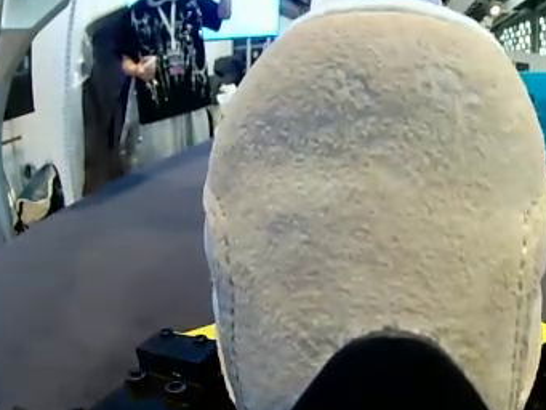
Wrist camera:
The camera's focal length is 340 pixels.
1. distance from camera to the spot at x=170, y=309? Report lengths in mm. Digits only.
180
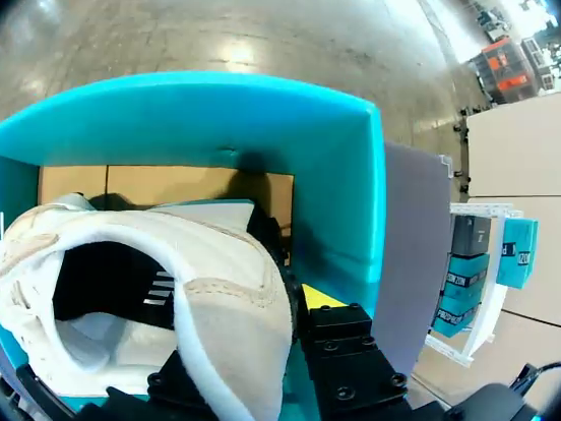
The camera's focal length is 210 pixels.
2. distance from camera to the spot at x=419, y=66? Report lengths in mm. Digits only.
1338
